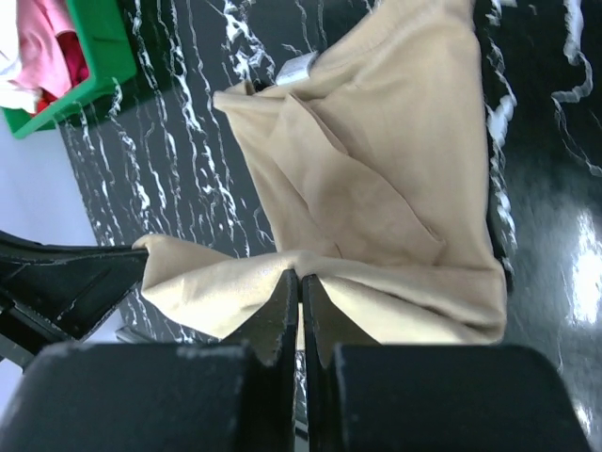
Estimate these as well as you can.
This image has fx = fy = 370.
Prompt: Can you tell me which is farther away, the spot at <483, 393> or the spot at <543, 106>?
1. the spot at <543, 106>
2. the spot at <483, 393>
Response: 1. the spot at <543, 106>

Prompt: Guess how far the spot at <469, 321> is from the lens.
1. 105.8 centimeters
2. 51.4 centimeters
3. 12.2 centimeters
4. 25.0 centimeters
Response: 4. 25.0 centimeters

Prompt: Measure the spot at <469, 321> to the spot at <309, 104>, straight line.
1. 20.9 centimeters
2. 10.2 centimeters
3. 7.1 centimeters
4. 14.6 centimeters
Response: 1. 20.9 centimeters

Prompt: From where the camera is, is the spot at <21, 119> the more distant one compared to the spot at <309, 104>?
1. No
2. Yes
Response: 2. Yes

